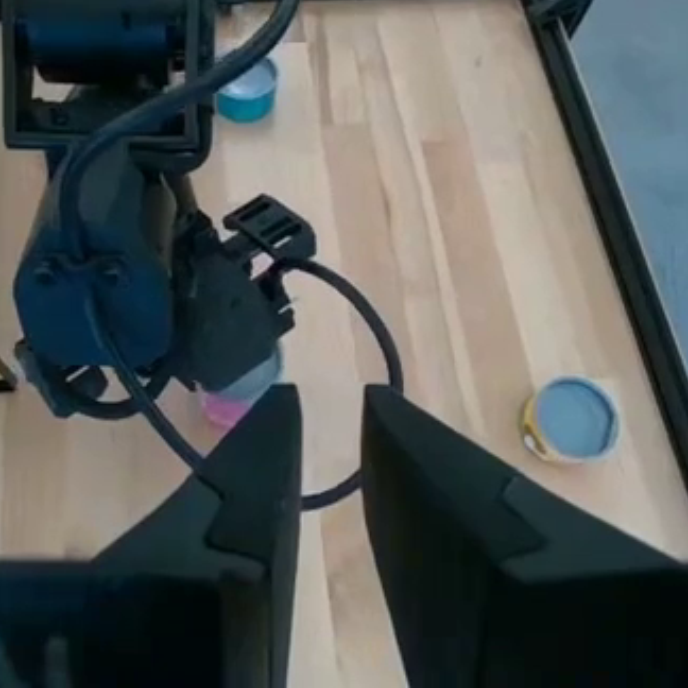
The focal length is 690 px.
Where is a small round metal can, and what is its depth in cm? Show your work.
Pixel: (572, 425)
Edges: (521, 420), (616, 420)
Apparent span = 616 - 521 = 95 px
Physical span ≈ 7.0 cm
Depth = focal length × physical span / apparent span = 690 × 7.0 / 95 = 50.8 cm
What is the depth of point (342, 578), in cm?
49.6
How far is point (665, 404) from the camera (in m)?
0.56
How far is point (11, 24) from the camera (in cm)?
25.9
